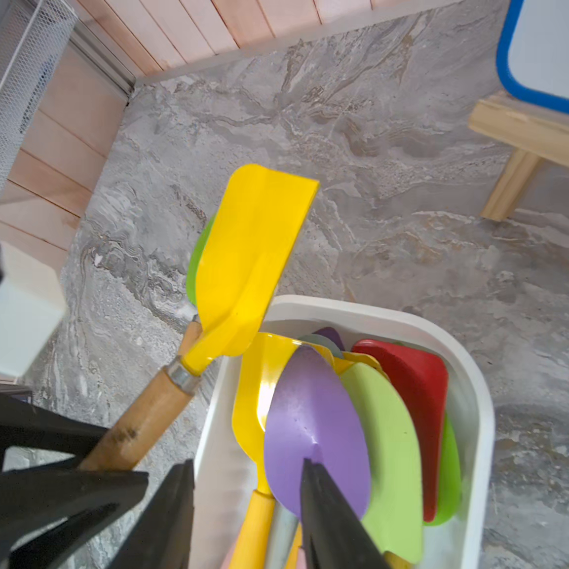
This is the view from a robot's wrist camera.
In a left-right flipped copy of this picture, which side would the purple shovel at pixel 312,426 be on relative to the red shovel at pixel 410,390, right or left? Right.
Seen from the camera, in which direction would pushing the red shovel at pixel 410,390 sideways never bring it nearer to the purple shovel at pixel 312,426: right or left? Right.
